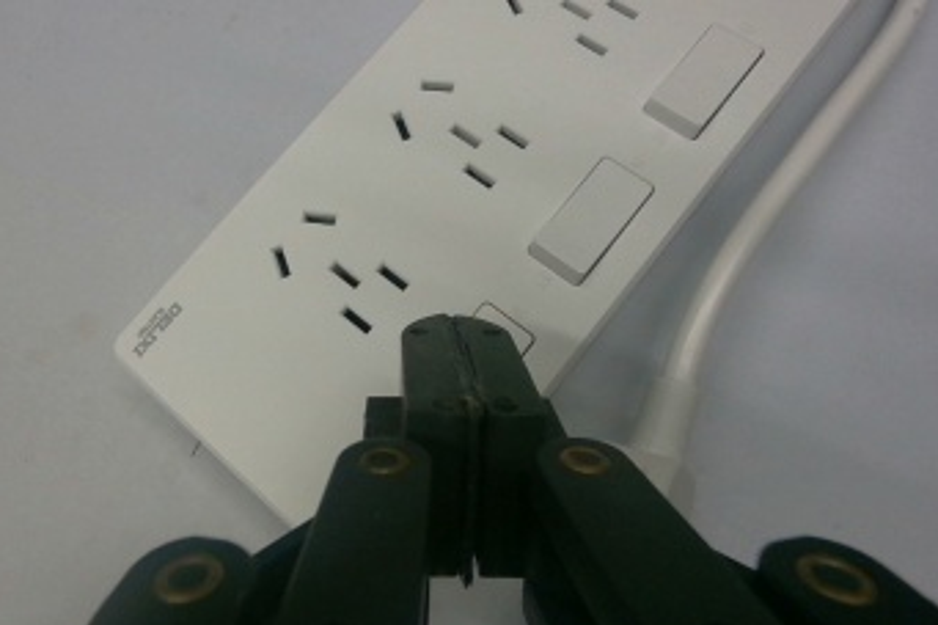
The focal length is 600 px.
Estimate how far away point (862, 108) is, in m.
0.157
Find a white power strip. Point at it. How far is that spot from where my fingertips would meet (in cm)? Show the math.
Where the fingertips would meet: pixel (445, 364), depth ≈ 11.2 cm
White power strip: pixel (485, 185), depth ≈ 13.9 cm
Ahead = object depth − fingertip depth = 13.9 − 11.2 = 2.7 cm
Right of the fingertips ≈ 1.1 cm
Down from the fingertips ≈ -4.0 cm
Total distance = √(ahead² + right² + down²) = √(2.7² + 1.1² + (-4.0)²) = 4.9 cm
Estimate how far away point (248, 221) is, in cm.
14.4
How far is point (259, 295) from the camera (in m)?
0.139
